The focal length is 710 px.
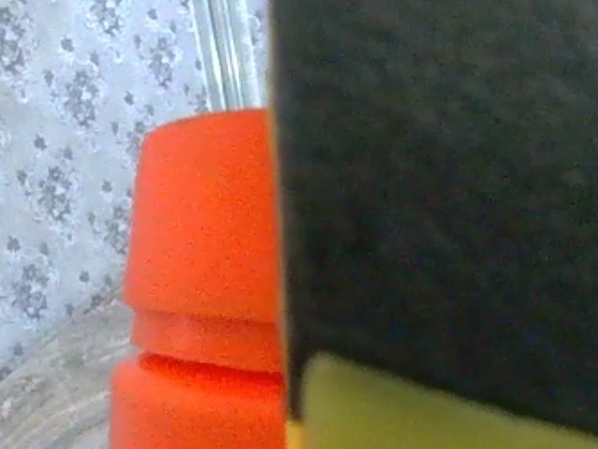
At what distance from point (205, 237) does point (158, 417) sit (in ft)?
0.061

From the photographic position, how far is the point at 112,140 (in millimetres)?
687

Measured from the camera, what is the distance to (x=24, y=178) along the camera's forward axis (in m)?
0.600

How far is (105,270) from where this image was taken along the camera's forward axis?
690mm

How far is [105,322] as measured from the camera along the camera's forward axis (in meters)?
0.623

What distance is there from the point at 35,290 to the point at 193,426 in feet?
1.945

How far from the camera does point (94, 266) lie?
2.222 ft

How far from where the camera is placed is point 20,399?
0.538m

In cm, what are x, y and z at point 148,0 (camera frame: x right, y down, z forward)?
(-14.3, -21.2, 71.2)

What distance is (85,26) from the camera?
64.5 centimetres

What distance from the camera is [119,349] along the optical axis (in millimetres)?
582

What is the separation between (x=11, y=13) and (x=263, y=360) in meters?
0.581

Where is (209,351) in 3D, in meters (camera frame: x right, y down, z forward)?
(-0.009, 0.013, 0.072)

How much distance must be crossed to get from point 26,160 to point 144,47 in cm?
18.1

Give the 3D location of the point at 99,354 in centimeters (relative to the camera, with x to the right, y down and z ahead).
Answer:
(-16.1, 10.6, 57.8)

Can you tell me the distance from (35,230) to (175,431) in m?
0.585

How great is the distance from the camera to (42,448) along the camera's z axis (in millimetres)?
485
